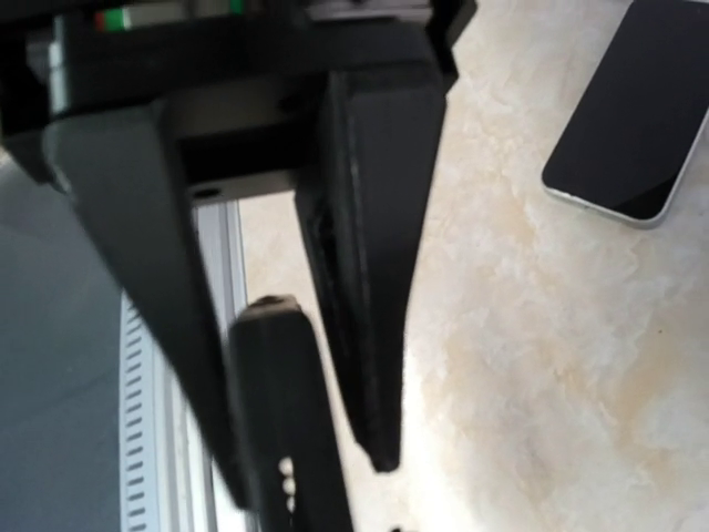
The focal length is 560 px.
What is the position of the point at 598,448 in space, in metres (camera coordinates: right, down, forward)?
(0.111, 0.081, 0.232)

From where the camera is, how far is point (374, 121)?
0.095m

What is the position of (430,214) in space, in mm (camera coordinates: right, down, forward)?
(48, -31, 331)

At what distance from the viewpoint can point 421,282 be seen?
0.316 m

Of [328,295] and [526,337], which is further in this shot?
[526,337]

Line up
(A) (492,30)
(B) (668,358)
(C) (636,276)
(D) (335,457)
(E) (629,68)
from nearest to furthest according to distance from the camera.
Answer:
(D) (335,457), (B) (668,358), (C) (636,276), (E) (629,68), (A) (492,30)

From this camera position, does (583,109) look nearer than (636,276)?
No

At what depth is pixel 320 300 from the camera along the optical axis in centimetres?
14.3

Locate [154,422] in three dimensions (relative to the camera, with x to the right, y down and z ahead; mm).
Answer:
(-137, 110, 378)

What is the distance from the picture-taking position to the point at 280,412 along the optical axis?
96 millimetres

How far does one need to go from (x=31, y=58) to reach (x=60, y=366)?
443mm

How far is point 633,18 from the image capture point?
0.299m

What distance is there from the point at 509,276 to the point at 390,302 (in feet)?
0.653

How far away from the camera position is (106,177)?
8.5cm

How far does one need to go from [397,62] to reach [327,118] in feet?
0.053

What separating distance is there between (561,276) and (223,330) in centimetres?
22.3

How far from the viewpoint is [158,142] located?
86 mm

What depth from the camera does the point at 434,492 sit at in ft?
0.862

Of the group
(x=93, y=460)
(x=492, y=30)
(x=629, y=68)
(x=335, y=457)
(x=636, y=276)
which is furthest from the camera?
(x=93, y=460)

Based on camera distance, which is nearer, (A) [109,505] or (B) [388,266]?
(B) [388,266]

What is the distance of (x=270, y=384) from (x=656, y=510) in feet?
0.653

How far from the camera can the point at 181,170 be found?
0.095 metres

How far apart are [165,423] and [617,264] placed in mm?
301
